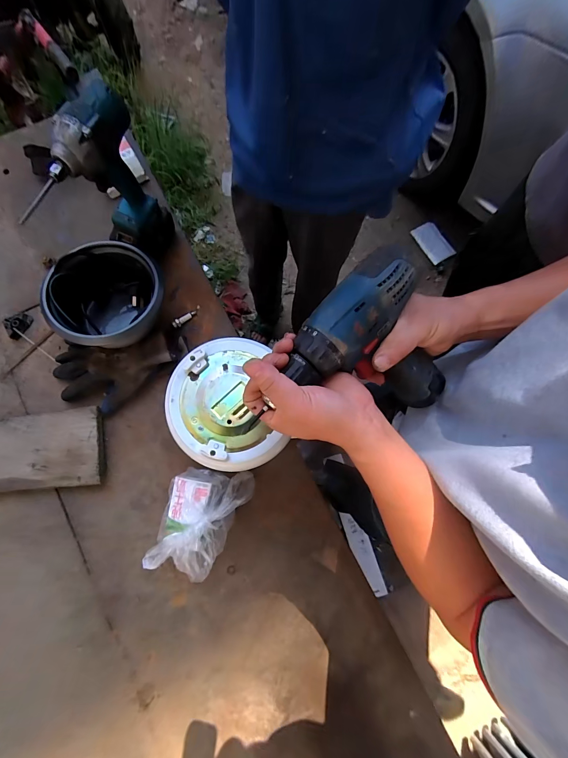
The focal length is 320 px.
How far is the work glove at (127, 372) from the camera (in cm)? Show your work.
Edge pixels: (52, 374), (187, 350)
Real size across the line of sight: about 24.7 cm
Size in the image = sqrt((187 - 52)^2 + (374 - 350)^2) = 137 px
Distance = focal length * real size / size in the image = 320 * 24.7 / 137 = 57.7 cm
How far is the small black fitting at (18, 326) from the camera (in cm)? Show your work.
Edge pixels: (5, 331), (33, 320)
Real size across the line of sight: about 5.7 cm
Size in the image = sqrt((33 - 5)^2 + (331 - 320)^2) = 30 px
Distance = focal length * real size / size in the image = 320 * 5.7 / 30 = 60.8 cm
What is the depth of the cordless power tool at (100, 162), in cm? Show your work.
Edge pixels: (92, 72), (159, 257)
Real size across the line of sight: about 31.1 cm
Size in the image = sqrt((159 - 92)^2 + (257 - 72)^2) = 197 px
Distance = focal length * real size / size in the image = 320 * 31.1 / 197 = 50.5 cm
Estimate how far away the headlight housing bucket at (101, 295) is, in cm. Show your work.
Edge pixels: (39, 294), (163, 294)
Real size across the line of sight: about 22.2 cm
Size in the image = 163 - 39 = 124 px
Distance = focal length * real size / size in the image = 320 * 22.2 / 124 = 57.3 cm
